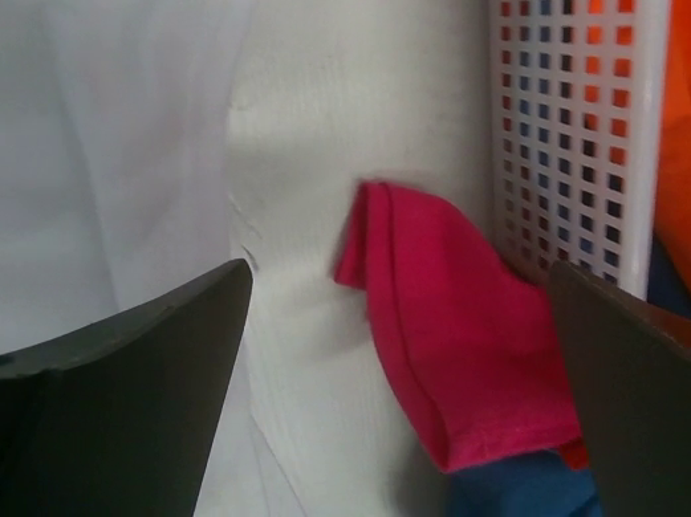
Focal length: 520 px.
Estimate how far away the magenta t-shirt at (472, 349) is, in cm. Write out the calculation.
Actual size ≈ 12.7 cm
Opposite edges: (386, 182), (526, 453)
Size in the image = √((526 − 386)² + (453 − 182)²) = 305 px
Distance = focal length × actual size / size in the image = 520 × 12.7 / 305 = 21.7 cm
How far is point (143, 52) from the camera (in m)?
0.178
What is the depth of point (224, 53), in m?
0.194
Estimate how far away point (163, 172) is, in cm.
18.9
